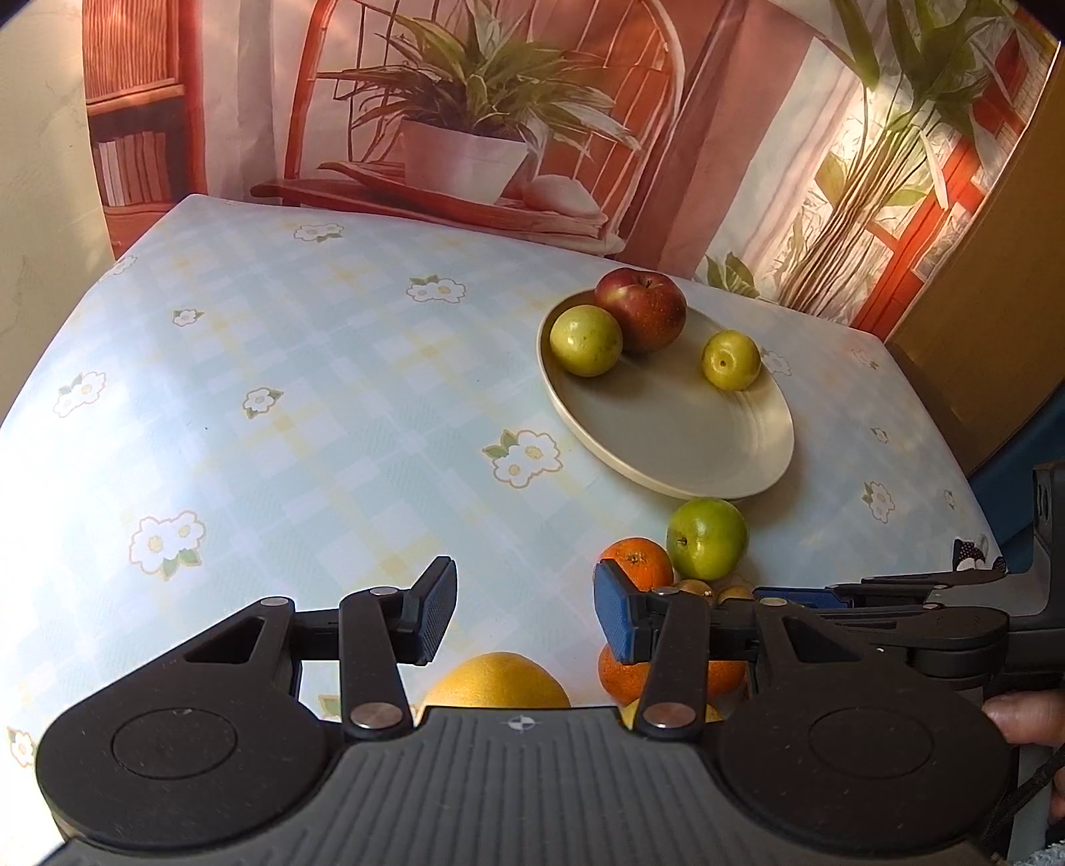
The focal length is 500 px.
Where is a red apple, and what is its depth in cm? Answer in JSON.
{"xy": [645, 302], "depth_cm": 32.0}
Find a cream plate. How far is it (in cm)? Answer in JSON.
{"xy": [652, 419], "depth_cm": 32.9}
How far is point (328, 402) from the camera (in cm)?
28.2
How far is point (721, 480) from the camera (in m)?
0.308
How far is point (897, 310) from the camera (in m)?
0.618
